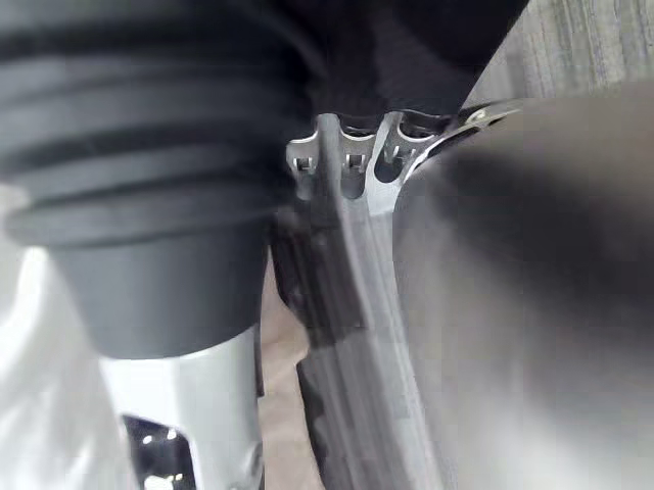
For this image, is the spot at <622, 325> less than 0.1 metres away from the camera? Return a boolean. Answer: True
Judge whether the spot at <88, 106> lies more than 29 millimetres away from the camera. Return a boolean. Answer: True
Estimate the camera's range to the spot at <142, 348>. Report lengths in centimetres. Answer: 6.2 centimetres.
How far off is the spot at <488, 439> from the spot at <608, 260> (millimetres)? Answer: 54 millimetres.
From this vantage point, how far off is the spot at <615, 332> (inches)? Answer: 2.5 inches.
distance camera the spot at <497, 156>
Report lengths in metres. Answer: 0.098 metres.
